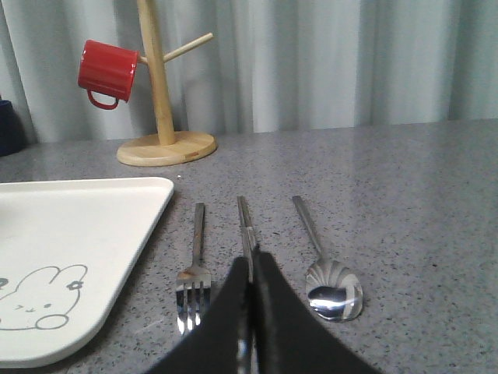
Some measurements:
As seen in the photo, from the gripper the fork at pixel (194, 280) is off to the left.
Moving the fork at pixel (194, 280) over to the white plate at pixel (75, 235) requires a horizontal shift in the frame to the left.
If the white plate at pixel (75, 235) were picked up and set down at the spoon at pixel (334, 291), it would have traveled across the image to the right.
